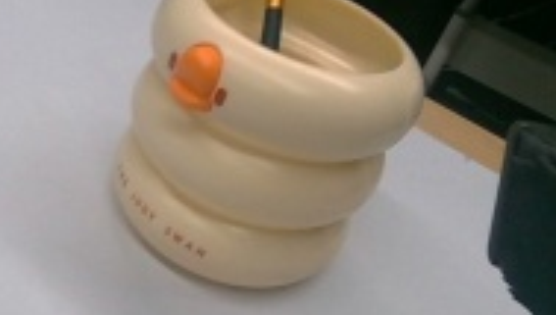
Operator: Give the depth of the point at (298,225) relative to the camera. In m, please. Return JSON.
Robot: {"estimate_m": 0.239}
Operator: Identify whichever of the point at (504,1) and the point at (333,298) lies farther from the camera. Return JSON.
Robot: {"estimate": "point at (504,1)"}
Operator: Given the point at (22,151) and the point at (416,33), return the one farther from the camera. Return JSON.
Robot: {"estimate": "point at (416,33)"}
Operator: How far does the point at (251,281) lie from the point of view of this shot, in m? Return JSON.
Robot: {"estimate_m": 0.250}
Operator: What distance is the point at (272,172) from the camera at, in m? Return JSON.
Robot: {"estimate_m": 0.222}
